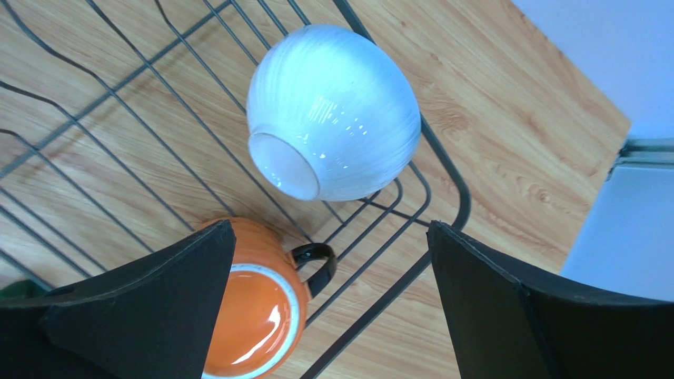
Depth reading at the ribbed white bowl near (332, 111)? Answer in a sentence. That's 176 mm.
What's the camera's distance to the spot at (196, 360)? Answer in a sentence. It's 109 mm away.
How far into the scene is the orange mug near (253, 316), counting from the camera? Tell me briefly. Approximately 191 mm.
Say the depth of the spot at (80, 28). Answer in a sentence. That's 235 mm.
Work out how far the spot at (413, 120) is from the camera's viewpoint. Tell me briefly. Somewhere near 195 mm.
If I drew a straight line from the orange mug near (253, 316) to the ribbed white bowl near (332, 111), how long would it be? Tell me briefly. About 122 mm, straight-line.
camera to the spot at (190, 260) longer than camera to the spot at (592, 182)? No
